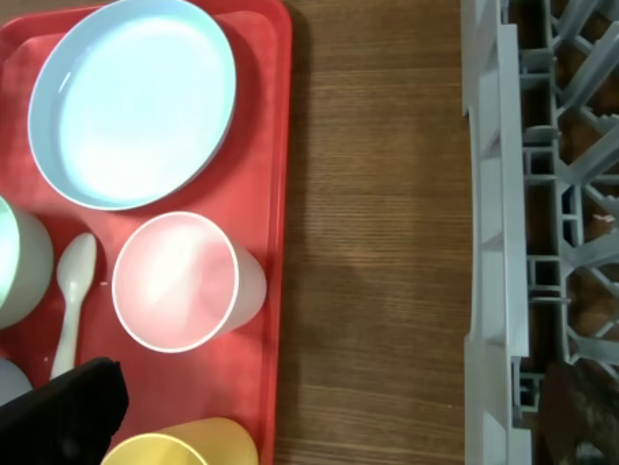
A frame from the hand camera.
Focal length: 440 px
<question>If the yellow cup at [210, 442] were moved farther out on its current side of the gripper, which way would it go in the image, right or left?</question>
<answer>Left.</answer>
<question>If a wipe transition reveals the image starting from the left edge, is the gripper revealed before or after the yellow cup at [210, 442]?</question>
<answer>After.</answer>
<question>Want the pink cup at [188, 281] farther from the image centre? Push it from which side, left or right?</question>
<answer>Right.</answer>
